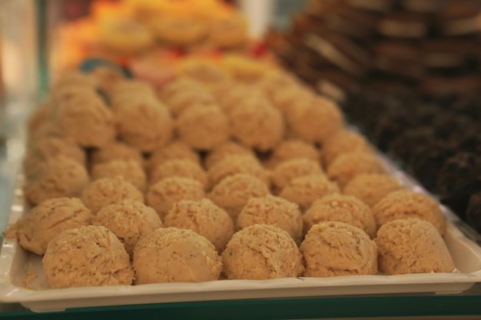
If I drew a straight line from the round cookie @ <87, 259> to the spot at pixel <474, 162>, how long would it be?
A: 16.7 cm
B: 26.3 cm
Answer: B
Find the distance between the spot at pixel <59, 272> and the spot at pixel <226, 232>.
A: 18.4 cm
B: 10.1 cm
C: 33.3 cm
D: 60.2 cm
Answer: B
If I'm looking through this camera, how far away is the round cookie @ <87, 259>?
A: 30.3 cm
B: 44.5 cm
Answer: B
How far off is the spot at pixel <474, 162> from whoever took this picture?
A: 106.5 cm
B: 56.8 cm
C: 30.3 cm
D: 199.7 cm
Answer: B
depth of the spot at pixel <226, 232>
A: 94.7 cm
B: 50.0 cm
C: 13.9 cm
D: 26.4 cm
Answer: B
Camera-to-spot at pixel <59, 272> range?
A: 21.2 cm
B: 44.3 cm
C: 14.6 cm
D: 30.6 cm
Answer: B
